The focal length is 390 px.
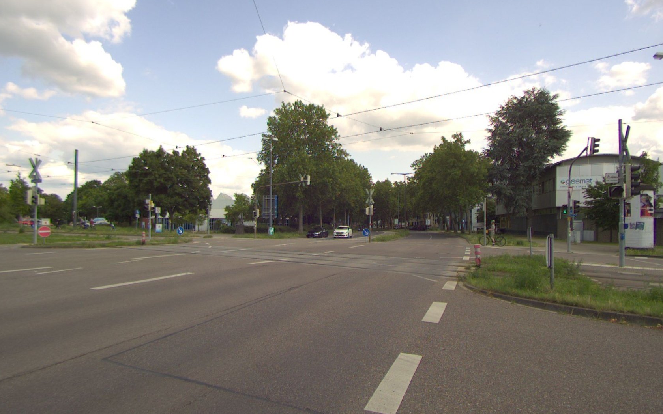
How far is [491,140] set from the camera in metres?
51.1

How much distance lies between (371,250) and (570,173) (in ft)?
128

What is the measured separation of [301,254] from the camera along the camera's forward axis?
16933 mm

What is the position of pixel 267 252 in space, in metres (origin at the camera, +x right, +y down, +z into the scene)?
(-2.95, 2.00, 17.60)

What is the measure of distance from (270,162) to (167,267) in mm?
44186

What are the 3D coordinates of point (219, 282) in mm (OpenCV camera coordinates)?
(-2543, 1644, 8627)

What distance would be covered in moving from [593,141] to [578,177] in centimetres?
3091

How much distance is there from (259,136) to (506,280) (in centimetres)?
4997

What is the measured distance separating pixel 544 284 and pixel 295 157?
141 ft

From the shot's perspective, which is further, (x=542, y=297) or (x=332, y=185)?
(x=332, y=185)

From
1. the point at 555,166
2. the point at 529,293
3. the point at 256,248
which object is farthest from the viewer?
the point at 555,166

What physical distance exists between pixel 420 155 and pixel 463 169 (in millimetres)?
26545

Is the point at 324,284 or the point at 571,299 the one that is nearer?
the point at 571,299

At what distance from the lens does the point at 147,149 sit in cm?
5691

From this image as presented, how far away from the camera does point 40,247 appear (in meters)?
19.4

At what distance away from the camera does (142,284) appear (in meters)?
8.40

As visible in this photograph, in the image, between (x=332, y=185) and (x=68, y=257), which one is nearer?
(x=68, y=257)

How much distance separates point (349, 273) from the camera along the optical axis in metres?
10.3

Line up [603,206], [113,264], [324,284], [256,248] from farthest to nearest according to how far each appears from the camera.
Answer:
[603,206] → [256,248] → [113,264] → [324,284]

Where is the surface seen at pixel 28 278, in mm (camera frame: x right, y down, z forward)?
(-6981, 1580, 8620)

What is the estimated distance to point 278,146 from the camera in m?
55.0

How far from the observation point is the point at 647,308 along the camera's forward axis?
5959 millimetres

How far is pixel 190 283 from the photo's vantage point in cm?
854
